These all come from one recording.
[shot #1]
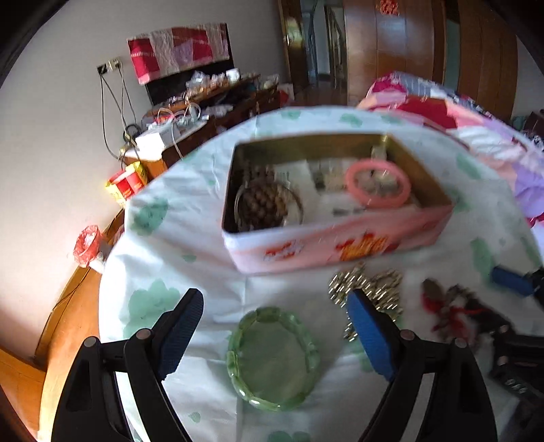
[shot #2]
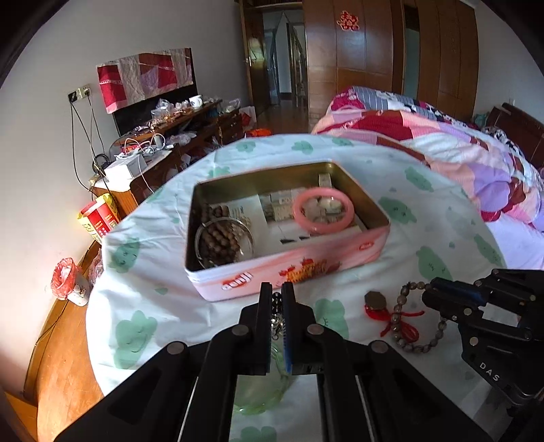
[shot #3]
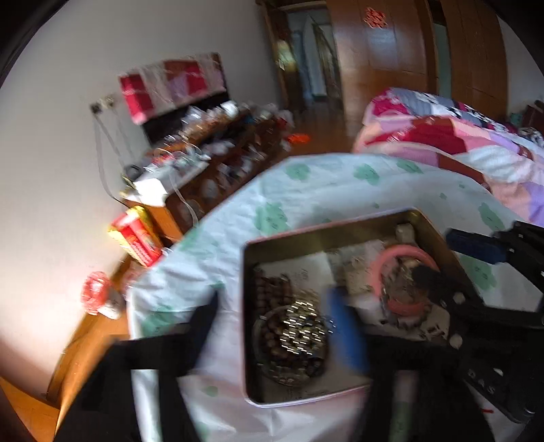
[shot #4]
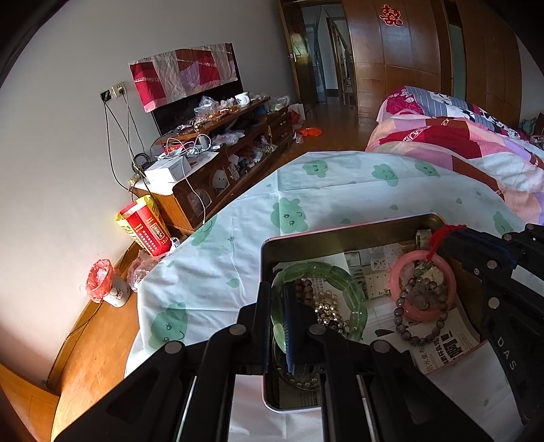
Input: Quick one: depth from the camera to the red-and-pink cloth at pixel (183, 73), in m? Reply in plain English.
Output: The red-and-pink cloth at pixel (183, 73) sits about 0.956 m away.
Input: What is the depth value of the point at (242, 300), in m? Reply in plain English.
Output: The camera is 0.202 m from the point at (242, 300).
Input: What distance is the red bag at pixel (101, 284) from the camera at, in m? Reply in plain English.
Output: Around 0.788 m.
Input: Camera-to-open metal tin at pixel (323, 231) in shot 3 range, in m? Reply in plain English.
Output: Looks like 0.206 m.
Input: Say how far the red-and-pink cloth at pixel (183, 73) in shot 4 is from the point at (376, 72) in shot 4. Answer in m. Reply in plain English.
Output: I'd say 2.358 m.
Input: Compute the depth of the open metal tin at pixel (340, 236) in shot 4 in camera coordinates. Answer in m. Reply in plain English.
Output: 0.200 m from the camera.
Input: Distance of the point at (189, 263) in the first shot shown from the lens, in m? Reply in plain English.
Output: About 0.168 m from the camera.
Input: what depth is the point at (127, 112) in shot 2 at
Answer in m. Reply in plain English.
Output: Looks like 0.927 m.
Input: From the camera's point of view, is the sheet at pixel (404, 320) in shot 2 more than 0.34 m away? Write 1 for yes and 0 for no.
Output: 0
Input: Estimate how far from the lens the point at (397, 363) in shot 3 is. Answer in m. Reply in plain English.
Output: That's 0.059 m.
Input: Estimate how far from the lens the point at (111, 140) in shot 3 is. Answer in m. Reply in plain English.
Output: Estimated at 0.871 m.
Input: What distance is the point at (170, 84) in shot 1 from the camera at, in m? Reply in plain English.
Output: Somewhere near 0.995 m.
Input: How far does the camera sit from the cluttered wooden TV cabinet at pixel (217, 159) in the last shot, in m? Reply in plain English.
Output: Maybe 1.112 m.
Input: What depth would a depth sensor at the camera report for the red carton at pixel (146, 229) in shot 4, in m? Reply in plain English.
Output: Its depth is about 1.024 m.
